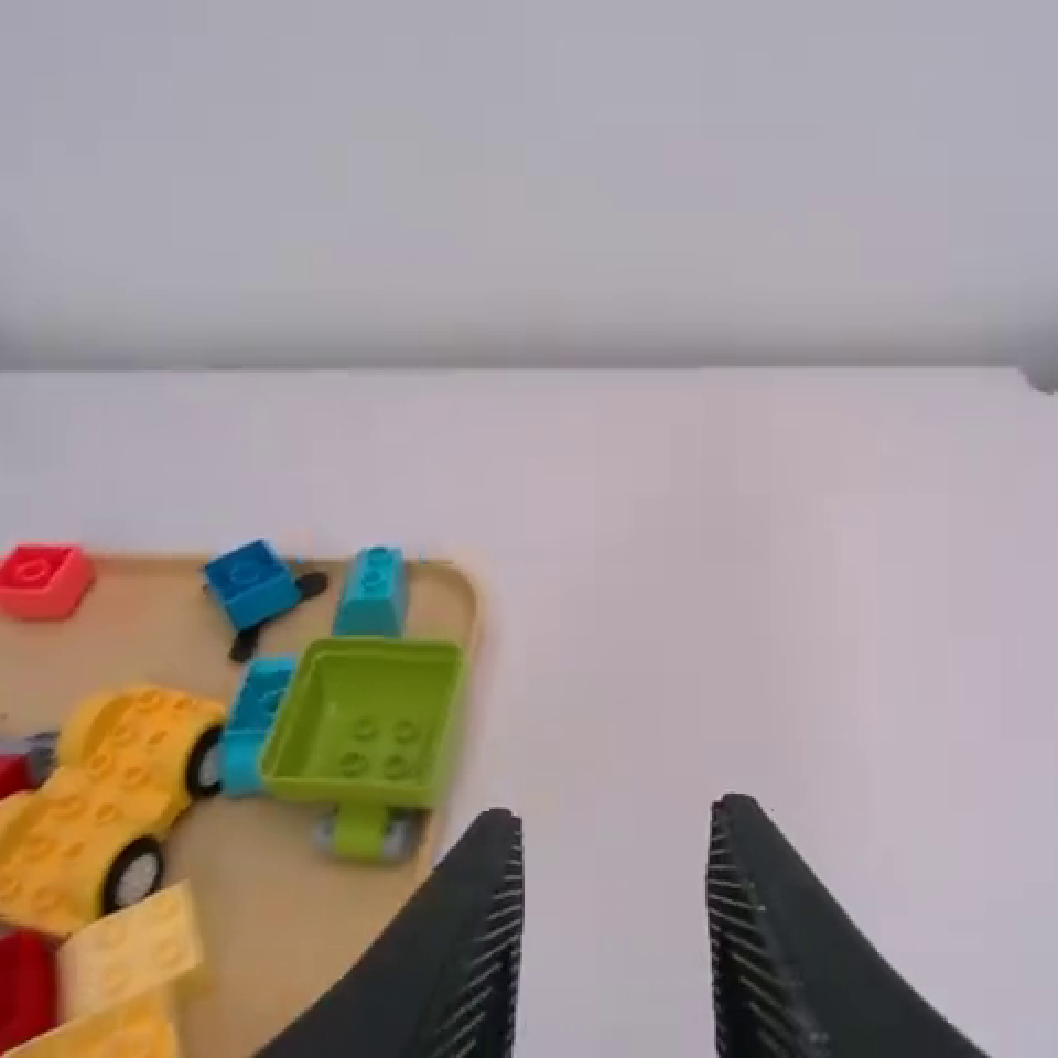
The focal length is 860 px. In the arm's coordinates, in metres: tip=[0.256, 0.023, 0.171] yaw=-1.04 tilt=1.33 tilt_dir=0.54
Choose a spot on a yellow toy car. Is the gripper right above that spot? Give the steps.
Yellow toy car: at (76, 816)
Going straight down, the gripper lands: below the image
Error right in the image ~ -0.198 m
Error up in the image ~ 0.119 m
Image right, in the arm's axes = (cos(yaw), sin(yaw)) = (cos(-1.04), sin(-1.04)) = (0.506, -0.862)
Image up, in the arm's axes = (-sin(yaw), cos(yaw)) = (0.862, 0.506)
Move = error right * image right + error up * image up = -0.198 * (0.506, -0.862) + 0.119 * (0.862, 0.506) = (0.002, 0.231) m
Goal = tip + move = (0.256, 0.023) + (0.002, 0.231) = (0.258, 0.254) m
Length of the move = sqrt(0.002**2 + 0.231**2) = 0.231 m
Lined up (within 0.02 m)? 0.231 >= 0.02, so no
